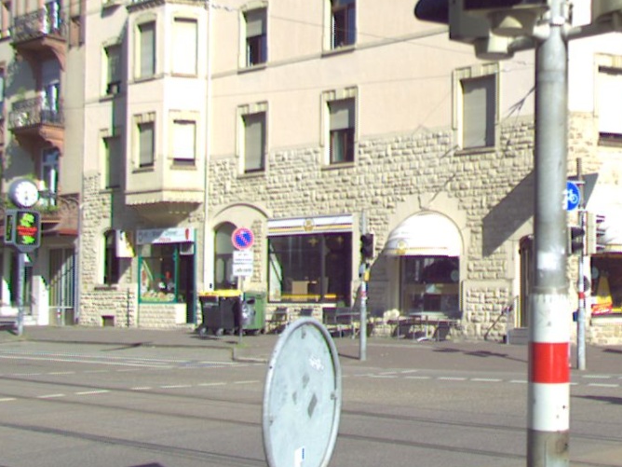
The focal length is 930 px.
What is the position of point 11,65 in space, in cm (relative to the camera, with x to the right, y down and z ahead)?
(-1252, -690, 4143)

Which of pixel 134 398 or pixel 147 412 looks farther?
pixel 134 398

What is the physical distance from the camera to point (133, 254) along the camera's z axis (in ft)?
115

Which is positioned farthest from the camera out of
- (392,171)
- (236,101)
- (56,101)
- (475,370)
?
(56,101)

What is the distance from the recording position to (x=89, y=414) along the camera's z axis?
11.6 metres

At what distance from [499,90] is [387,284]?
249 inches

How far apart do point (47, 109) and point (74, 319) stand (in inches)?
318

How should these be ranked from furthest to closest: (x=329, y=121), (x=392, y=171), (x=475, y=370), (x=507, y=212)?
(x=329, y=121) → (x=392, y=171) → (x=507, y=212) → (x=475, y=370)

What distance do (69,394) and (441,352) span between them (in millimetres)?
10901

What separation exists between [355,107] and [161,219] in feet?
29.0

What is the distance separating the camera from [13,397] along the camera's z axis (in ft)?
45.6

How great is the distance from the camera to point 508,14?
2.91 m

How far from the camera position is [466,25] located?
10.1 feet

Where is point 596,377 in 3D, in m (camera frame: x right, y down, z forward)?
(5.48, 2.68, 17.24)

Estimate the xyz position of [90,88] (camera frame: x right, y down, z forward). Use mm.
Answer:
(-8357, -5455, 37402)

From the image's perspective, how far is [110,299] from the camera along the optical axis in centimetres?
3581

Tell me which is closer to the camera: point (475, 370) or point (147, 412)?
point (147, 412)

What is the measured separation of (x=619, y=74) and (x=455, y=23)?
22.5 metres

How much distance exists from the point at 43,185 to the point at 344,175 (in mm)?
16673

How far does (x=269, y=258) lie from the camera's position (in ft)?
99.6

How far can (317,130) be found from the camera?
29.2 metres

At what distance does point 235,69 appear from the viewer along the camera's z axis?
105 ft

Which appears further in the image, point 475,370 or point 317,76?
point 317,76
